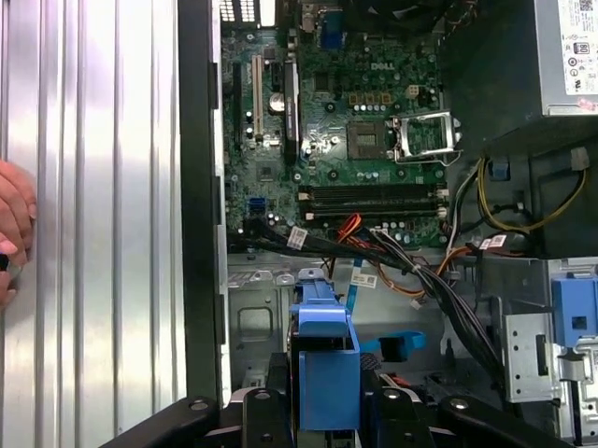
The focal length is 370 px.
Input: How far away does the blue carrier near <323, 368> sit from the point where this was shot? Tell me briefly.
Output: From where the picture was taken, the blue carrier near <323, 368> is about 0.127 metres away.
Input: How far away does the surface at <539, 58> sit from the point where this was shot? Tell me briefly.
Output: From where the picture was taken, the surface at <539, 58> is about 0.276 metres away.
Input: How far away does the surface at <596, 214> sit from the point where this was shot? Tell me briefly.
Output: From where the picture was taken, the surface at <596, 214> is about 0.338 metres away.
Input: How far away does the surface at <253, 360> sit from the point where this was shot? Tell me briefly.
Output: From where the picture was taken, the surface at <253, 360> is about 0.398 metres away.
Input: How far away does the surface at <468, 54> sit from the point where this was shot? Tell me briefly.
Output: From where the picture was taken, the surface at <468, 54> is about 0.370 metres away.
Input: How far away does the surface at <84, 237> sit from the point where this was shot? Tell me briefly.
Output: From where the picture was taken, the surface at <84, 237> is about 0.396 metres away.
